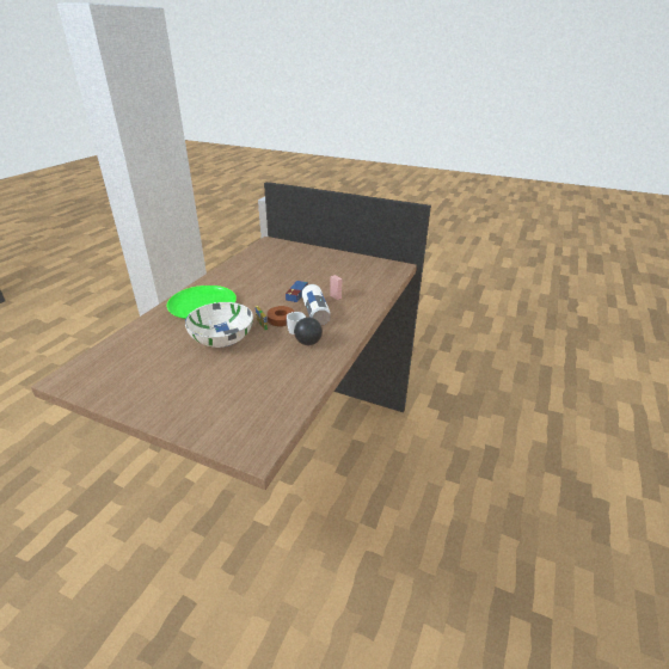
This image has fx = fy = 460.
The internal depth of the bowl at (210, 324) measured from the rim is 0.049 meters.
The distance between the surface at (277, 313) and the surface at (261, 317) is 0.064 meters.
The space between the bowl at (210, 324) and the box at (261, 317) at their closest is 0.027 meters.
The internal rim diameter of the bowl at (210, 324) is 0.152 meters.
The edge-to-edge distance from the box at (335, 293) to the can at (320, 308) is 0.036 meters.
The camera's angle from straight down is 56 deg.
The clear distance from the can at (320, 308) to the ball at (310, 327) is 0.035 meters.
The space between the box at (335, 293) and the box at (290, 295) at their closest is 0.074 meters.
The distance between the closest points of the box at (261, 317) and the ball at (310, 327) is 0.086 meters.
